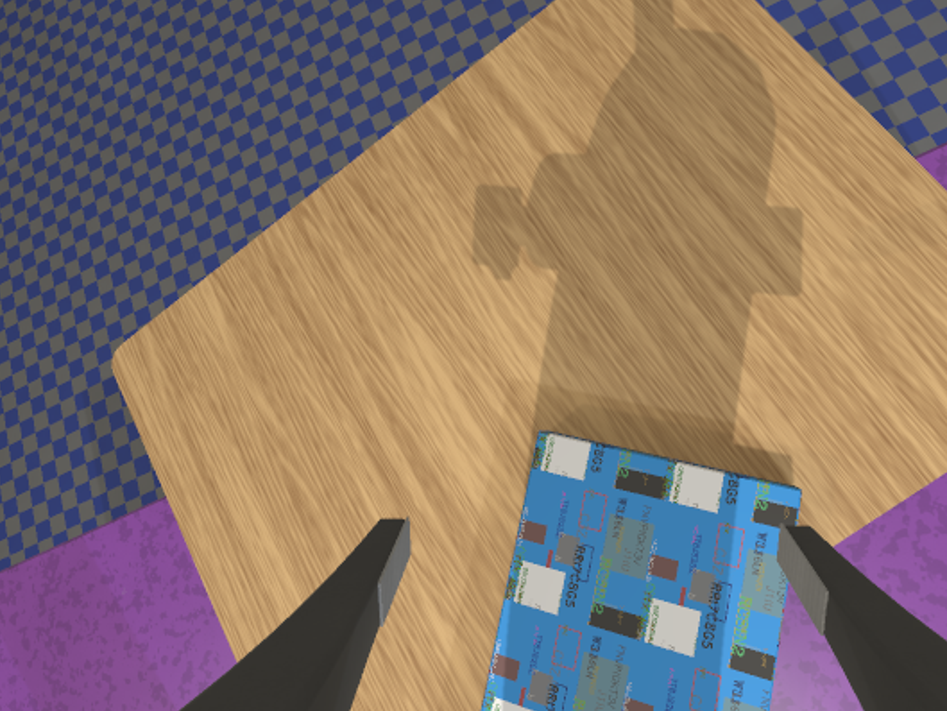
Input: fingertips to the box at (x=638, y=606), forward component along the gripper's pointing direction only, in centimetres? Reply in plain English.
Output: Looking down the gripper's axis, the fingertips are behind the box at (x=638, y=606) by 9.6 centimetres.
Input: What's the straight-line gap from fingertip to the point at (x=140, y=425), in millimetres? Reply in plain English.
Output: The Euclidean distance from the gripper fingertips to the point at (x=140, y=425) is 332 millimetres.
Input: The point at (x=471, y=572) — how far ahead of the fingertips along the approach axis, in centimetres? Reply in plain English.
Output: The fingertips would draw even with the point at (x=471, y=572) after a forward move of 13.5 centimetres.
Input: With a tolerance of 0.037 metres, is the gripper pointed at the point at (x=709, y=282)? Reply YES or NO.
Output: NO
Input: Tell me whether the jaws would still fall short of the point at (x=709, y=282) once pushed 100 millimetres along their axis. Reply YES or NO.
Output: YES
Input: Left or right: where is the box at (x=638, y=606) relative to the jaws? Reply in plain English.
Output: To bring the tool in line with the box at (x=638, y=606), nudge it right.
